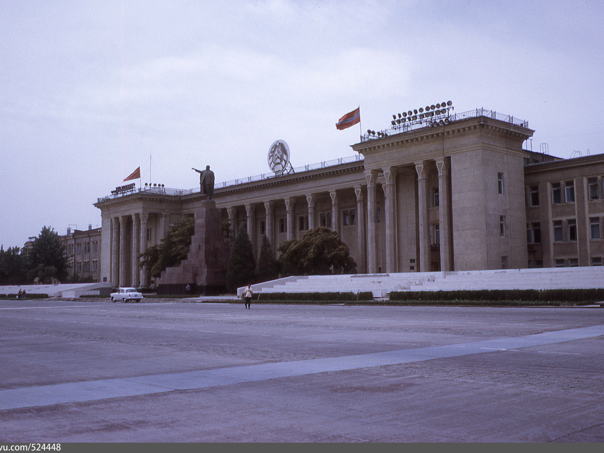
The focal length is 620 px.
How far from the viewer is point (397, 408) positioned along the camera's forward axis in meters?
7.46

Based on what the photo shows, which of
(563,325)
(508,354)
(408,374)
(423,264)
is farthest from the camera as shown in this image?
(423,264)

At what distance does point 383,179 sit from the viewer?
6596 cm

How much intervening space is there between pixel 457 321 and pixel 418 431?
53.3 ft

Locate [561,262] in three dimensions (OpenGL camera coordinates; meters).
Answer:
(24.24, -3.34, -58.09)

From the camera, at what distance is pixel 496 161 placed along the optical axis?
56.8 meters

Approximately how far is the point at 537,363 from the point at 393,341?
4921 mm

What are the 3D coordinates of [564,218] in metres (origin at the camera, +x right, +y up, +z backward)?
(24.38, 0.76, -57.68)

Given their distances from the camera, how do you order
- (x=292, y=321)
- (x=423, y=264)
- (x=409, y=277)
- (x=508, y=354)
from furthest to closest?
(x=423, y=264)
(x=409, y=277)
(x=292, y=321)
(x=508, y=354)

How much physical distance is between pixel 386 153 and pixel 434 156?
573 centimetres

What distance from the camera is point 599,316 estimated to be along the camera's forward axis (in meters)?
22.3

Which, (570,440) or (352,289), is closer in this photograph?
(570,440)

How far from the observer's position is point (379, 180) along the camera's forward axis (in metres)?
66.3

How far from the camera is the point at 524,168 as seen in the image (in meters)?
61.0

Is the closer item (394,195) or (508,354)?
(508,354)

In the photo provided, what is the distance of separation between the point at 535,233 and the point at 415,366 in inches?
2106

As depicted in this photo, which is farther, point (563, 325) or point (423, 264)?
point (423, 264)

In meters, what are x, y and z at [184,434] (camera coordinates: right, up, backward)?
(-1.20, -2.12, -6.32)

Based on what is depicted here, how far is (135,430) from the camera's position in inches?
256

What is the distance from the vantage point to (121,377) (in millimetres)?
10290

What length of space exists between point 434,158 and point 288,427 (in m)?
54.4

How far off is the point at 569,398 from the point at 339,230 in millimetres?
68808

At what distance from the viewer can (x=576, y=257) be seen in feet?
186
